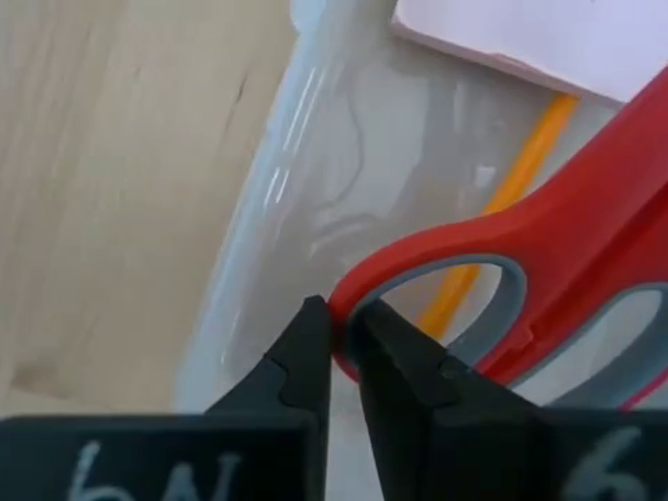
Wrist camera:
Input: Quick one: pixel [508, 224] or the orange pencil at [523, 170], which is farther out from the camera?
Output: The orange pencil at [523, 170] is further away.
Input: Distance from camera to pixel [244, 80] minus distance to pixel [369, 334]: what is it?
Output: Pixel [244, 80] is farther by 4 centimetres.
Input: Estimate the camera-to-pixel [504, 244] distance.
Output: 9 centimetres, roughly.
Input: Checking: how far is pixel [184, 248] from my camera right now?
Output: Looks like 12 centimetres.
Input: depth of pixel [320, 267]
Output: Around 13 centimetres.
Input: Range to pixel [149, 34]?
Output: I'd say 12 centimetres.
